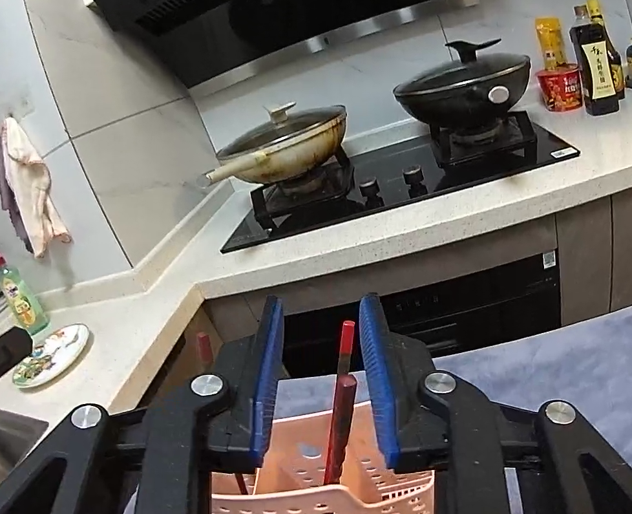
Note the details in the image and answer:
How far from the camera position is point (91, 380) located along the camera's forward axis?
555 millimetres

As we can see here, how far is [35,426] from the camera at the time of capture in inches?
18.68

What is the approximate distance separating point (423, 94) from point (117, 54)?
74.9 cm

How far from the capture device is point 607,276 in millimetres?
631

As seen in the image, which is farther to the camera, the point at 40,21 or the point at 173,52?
the point at 173,52

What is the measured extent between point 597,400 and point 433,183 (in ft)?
1.76

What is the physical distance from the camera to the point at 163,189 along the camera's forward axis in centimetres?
95.1

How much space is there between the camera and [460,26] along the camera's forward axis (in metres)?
0.94

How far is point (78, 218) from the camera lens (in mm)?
751

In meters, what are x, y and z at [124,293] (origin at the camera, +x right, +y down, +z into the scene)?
(-0.421, 0.089, 0.814)

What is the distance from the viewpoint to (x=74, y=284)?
85.2 centimetres

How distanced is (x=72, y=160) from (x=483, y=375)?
799 millimetres

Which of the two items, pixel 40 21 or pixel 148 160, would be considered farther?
pixel 148 160

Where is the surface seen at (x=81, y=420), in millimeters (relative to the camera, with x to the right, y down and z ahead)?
(-49, 36, 69)

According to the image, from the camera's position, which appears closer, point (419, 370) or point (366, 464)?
point (419, 370)

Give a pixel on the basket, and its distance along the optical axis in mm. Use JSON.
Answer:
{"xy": [318, 512], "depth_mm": 231}

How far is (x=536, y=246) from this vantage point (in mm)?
627

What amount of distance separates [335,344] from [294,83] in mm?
755

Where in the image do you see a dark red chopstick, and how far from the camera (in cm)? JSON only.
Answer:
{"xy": [338, 414], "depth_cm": 18.1}
